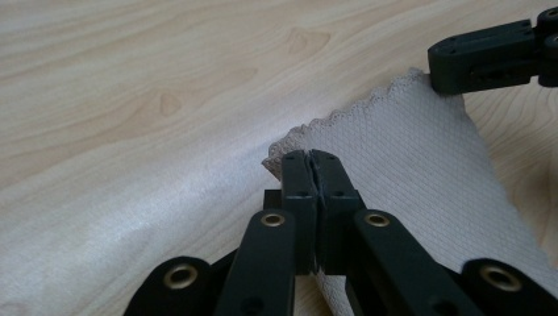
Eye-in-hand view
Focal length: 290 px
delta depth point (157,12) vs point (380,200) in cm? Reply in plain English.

Relative to point (380,200), point (157,12) is further back by 3.4 cm.

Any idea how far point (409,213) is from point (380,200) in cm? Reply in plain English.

The direct distance between point (409,213) and point (380,200) works out to 1.9 cm.

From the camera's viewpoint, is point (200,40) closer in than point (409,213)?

No

